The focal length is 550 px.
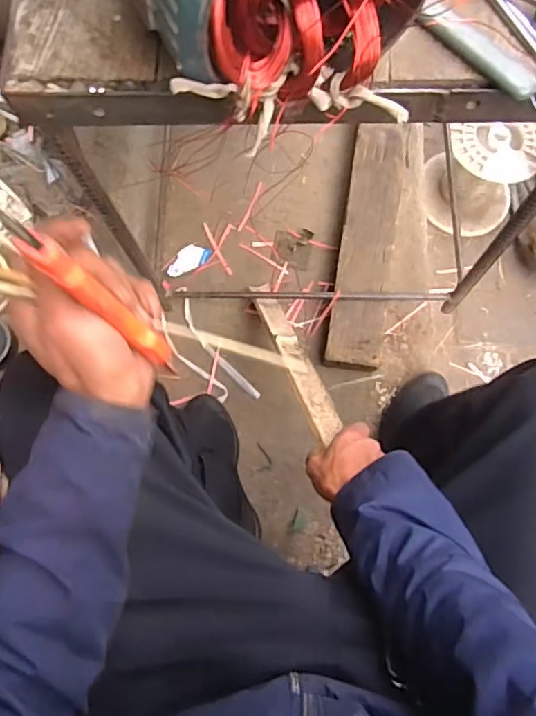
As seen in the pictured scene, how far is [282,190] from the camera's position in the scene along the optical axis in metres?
1.066

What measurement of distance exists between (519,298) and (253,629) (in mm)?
1000

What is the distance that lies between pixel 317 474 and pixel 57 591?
320 millimetres

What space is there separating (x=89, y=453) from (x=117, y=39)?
32.8 centimetres

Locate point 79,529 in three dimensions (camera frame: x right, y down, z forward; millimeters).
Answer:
(-116, 105, 360)

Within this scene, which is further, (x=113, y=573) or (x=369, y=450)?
(x=369, y=450)

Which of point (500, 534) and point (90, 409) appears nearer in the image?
point (90, 409)

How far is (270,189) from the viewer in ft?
3.491

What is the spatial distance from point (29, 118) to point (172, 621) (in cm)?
44.0

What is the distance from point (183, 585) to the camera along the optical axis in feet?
1.641

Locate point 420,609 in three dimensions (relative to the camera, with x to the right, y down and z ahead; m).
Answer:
(0.114, 0.186, 0.425)

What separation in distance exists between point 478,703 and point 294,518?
1.994 feet

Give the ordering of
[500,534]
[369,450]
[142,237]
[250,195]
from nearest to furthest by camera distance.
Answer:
[500,534] < [369,450] < [142,237] < [250,195]

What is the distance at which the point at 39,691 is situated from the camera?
1.156 ft

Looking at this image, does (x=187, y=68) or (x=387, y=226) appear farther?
(x=387, y=226)

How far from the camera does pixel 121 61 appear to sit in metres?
0.430

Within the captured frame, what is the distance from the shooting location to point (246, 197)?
1.065m

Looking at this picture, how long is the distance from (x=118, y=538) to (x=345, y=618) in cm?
22.1

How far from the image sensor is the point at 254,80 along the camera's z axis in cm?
33.4

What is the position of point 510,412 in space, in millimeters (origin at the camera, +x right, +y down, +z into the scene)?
(221, 49, 499)

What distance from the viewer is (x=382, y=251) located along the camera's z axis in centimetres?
97.4

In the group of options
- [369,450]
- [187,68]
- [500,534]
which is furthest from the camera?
[369,450]

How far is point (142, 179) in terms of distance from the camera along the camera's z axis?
0.934 m
